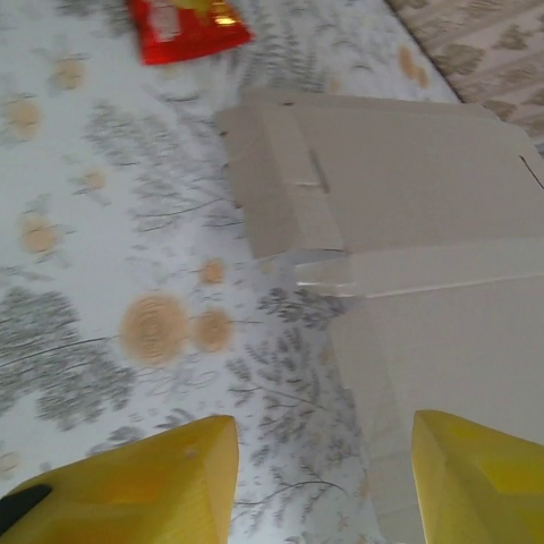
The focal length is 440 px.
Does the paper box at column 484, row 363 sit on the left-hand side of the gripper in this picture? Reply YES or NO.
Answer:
NO.
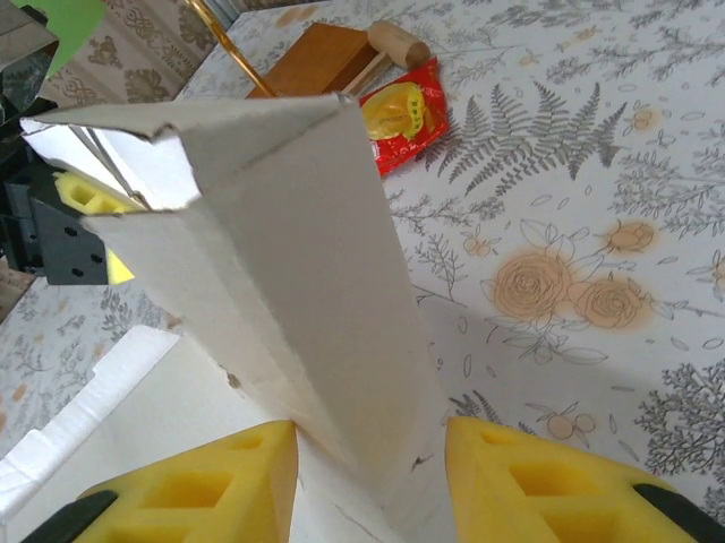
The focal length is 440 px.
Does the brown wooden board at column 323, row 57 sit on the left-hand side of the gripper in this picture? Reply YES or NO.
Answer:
YES.
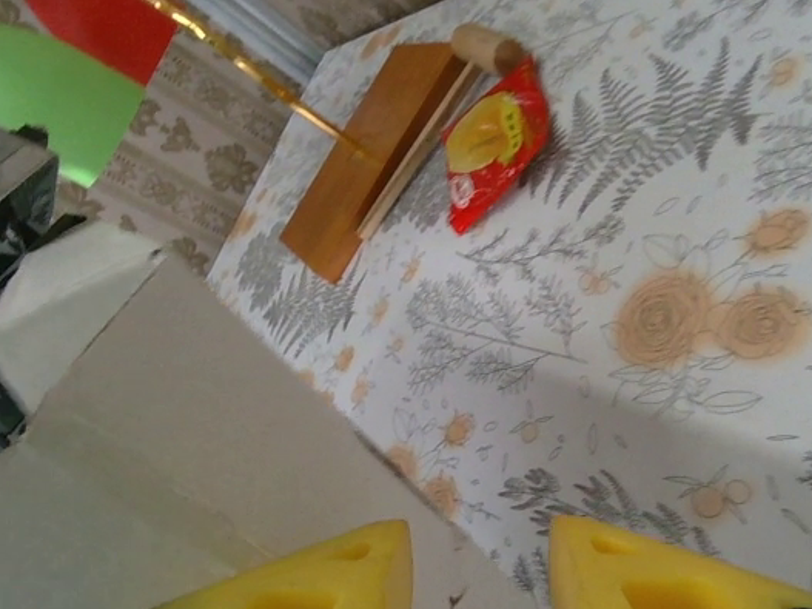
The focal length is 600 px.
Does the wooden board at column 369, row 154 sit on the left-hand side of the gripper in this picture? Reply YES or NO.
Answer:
YES.
